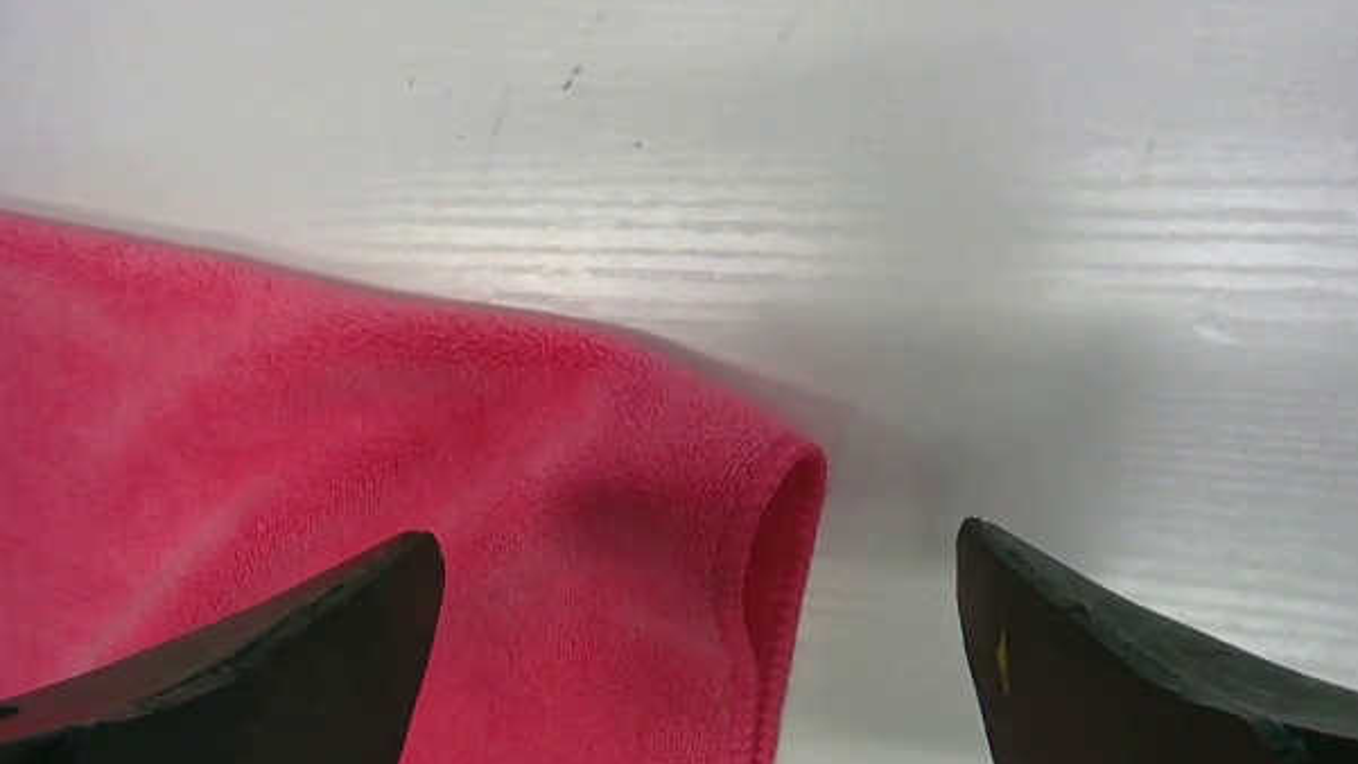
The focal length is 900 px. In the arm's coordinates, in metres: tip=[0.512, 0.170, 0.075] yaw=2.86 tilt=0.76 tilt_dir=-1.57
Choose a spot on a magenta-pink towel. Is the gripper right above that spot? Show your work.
Magenta-pink towel: at (222, 426)
Going straight down, the gripper lands at: (734, 511)
Gap right in the picture: about -0.129 m
Gap up in the picture: about 0.013 m
Picture right, in the arm's axes = (cos(yaw), sin(yaw)) = (cos(2.86), sin(2.86)) = (-0.961, 0.278)
Picture up, in the arm's axes = (-sin(yaw), cos(yaw)) = (-0.278, -0.961)
Move = gap right * picture right + gap up * picture up = -0.129 * (-0.961, 0.278) + 0.013 * (-0.278, -0.961) = (0.120, -0.048) m
New position = tip + move = (0.512, 0.170) + (0.120, -0.048) = (0.632, 0.122) m
Length of the move = sqrt(0.120^2 + (-0.048)^2) = 0.129 m
Lined up (within 0.02 m)? 0.129 >= 0.02, so no
